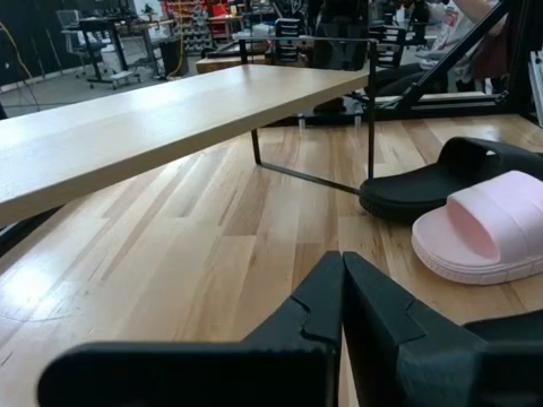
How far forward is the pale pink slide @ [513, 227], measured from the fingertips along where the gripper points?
0.177 m

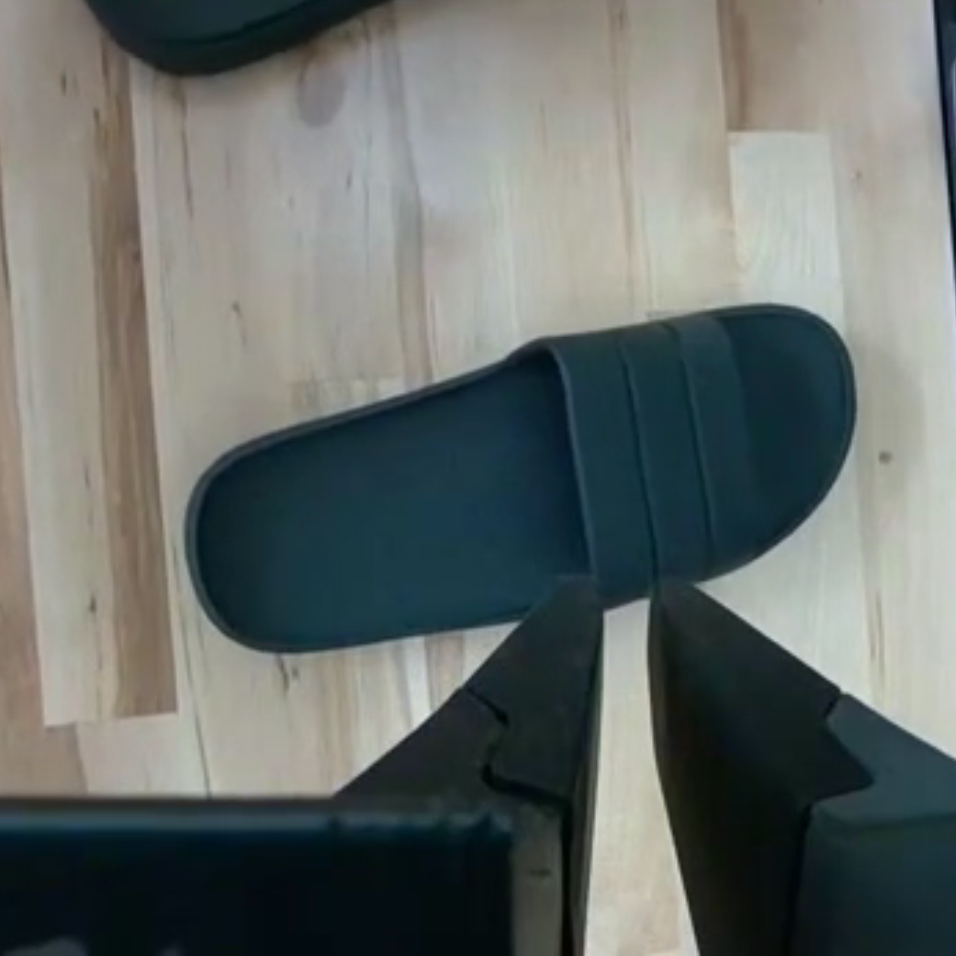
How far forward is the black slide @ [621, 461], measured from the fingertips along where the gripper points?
0.172 m

